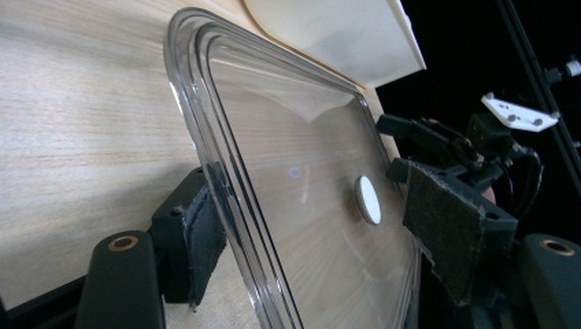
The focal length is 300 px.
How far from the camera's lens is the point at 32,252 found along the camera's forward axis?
0.063 meters

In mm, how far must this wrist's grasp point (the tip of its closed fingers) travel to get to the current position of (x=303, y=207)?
48

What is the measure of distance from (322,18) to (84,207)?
0.545 ft

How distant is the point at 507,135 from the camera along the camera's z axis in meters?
0.286

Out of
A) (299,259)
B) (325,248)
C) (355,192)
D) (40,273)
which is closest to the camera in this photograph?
(40,273)

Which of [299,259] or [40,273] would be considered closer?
[40,273]

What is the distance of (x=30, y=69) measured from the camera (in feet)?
0.241

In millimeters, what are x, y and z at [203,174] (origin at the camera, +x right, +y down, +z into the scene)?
(-25, 3, 84)

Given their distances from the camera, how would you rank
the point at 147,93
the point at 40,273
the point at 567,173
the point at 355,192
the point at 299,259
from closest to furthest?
1. the point at 40,273
2. the point at 147,93
3. the point at 299,259
4. the point at 355,192
5. the point at 567,173

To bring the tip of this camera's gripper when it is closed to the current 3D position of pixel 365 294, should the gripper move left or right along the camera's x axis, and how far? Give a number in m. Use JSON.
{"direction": "right", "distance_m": 0.037}

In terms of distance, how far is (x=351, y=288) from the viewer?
0.175 metres

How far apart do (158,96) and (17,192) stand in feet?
0.167

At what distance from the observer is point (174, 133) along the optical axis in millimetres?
96

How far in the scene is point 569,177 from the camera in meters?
0.914

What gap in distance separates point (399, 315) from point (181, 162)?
7.96 inches

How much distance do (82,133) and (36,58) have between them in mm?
21

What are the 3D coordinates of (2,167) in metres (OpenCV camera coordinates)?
(-0.062, 0.001, 0.063)

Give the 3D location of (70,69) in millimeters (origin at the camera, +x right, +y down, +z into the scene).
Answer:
(-61, -26, 82)

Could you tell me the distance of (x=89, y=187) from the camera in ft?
0.250

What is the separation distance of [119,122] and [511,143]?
32.8cm

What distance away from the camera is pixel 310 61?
0.243 metres

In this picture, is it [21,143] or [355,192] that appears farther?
[355,192]

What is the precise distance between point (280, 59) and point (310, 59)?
60 millimetres

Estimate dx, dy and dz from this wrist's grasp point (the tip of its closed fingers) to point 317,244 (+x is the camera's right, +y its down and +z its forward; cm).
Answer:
(0.5, 3.5, 4.5)

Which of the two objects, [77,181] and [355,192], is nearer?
[77,181]

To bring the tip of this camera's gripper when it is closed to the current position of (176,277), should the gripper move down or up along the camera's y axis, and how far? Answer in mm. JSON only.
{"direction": "down", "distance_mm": 17}

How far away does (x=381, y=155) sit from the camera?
333mm
